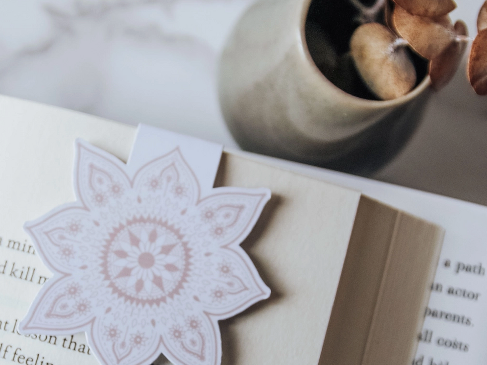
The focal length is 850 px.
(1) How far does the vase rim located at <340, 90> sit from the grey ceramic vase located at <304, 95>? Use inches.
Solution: Straight line: 0.4 in.
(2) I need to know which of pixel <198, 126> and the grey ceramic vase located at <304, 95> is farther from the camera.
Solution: Farther: pixel <198, 126>
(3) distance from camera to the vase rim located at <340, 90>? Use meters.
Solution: Looks like 0.193 m.
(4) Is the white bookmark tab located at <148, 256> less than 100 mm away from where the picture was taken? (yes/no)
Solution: no
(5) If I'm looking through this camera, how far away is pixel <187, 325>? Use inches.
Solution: Close to 7.3 in.
